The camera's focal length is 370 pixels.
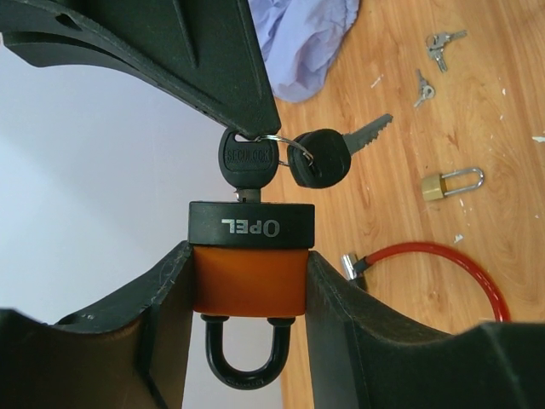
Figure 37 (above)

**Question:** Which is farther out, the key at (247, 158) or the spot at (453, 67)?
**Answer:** The spot at (453, 67)

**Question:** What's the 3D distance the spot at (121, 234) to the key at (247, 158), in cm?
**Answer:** 64.9 centimeters

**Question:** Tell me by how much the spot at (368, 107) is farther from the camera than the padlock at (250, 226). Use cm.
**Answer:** 43.8 centimeters

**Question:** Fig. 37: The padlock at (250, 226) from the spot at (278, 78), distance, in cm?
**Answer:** 56.8 centimeters

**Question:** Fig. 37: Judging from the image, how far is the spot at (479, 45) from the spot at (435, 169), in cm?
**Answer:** 14.4 centimeters

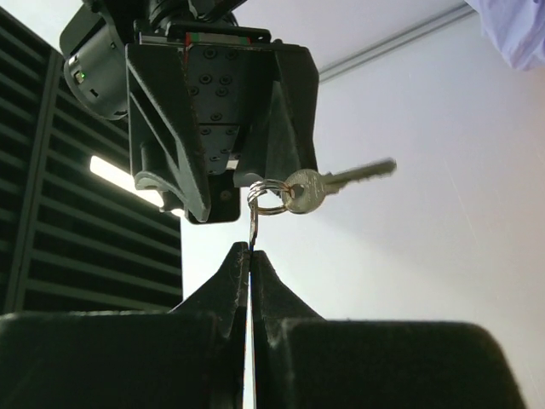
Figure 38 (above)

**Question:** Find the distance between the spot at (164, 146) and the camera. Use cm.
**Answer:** 15.2 centimeters

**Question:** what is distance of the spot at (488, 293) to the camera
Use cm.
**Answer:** 66.4 centimeters

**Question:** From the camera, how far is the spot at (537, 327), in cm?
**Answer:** 61.7 centimeters

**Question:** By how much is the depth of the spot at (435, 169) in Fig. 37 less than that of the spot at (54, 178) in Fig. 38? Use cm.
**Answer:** 194.0 centimeters

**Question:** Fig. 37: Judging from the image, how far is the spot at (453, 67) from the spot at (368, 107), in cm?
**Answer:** 13.9 centimeters

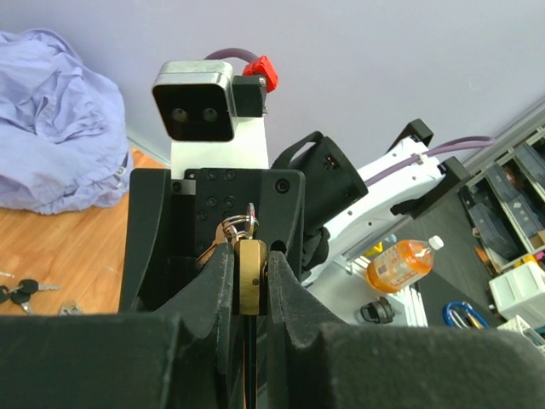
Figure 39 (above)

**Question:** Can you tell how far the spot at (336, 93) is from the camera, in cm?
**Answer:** 73.9 centimeters

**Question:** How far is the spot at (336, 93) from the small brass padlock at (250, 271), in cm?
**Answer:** 67.3 centimeters

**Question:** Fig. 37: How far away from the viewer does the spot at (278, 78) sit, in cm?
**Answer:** 64.7 centimeters

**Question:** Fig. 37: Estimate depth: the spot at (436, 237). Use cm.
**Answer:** 46.8 centimeters

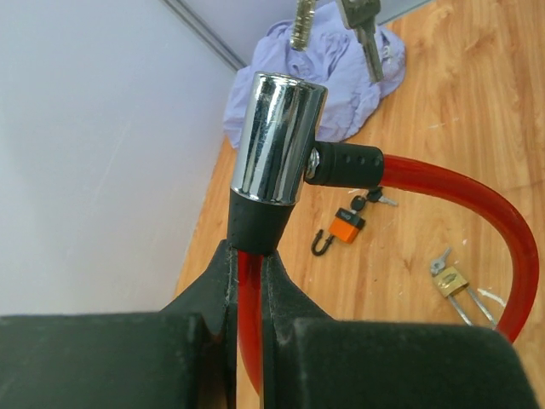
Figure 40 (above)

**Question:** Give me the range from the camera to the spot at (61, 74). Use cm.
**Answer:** 66.6 centimeters

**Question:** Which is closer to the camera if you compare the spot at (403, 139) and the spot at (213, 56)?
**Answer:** The spot at (403, 139)

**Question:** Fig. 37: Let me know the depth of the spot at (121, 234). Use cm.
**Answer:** 71.0 centimeters

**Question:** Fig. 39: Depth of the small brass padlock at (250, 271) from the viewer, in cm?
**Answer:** 12.5 centimeters

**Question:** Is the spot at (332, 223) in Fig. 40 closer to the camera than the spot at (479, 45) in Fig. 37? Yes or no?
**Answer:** No

